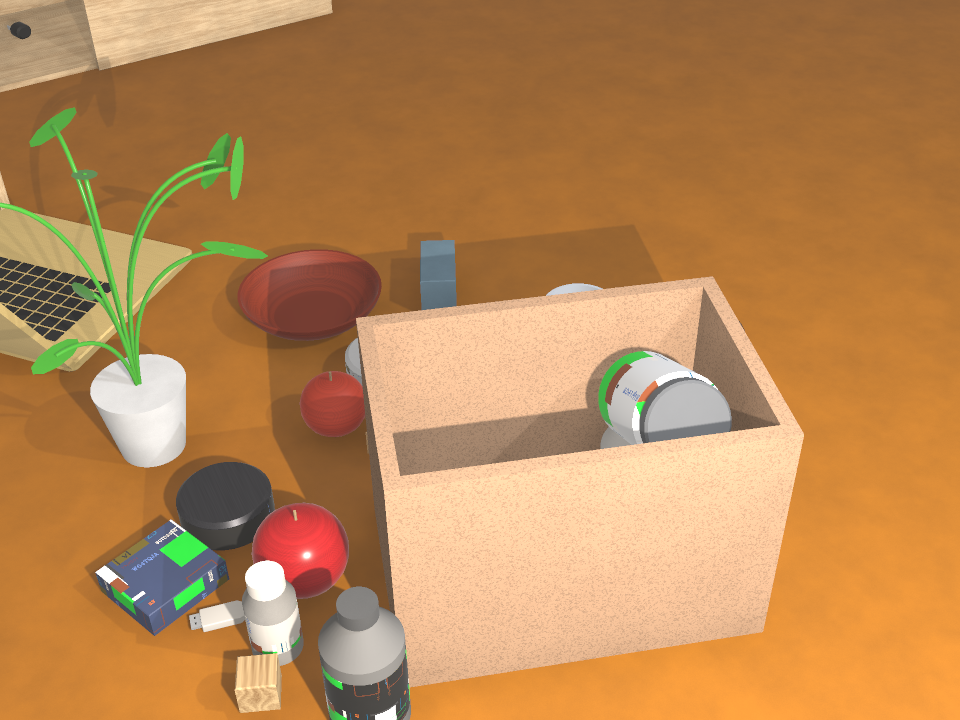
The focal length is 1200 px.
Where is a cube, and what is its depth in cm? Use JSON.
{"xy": [258, 683], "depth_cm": 92.1}
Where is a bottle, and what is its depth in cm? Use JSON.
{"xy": [272, 612], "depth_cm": 93.3}
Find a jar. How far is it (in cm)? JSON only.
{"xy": [660, 400], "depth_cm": 89.1}
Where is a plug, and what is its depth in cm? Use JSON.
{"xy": [218, 616], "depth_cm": 100.1}
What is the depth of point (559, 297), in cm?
98.7
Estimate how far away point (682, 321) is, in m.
1.015
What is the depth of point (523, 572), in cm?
89.2
